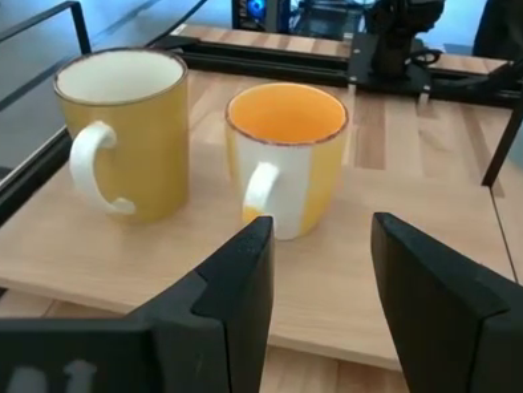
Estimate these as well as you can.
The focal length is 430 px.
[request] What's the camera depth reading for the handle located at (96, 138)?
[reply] 0.271 m
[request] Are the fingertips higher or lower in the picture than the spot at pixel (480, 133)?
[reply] lower
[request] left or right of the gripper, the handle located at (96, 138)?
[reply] left
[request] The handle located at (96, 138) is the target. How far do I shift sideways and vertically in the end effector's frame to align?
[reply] left by 0.128 m, then down by 0.025 m
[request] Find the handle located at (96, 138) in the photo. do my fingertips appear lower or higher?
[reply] lower
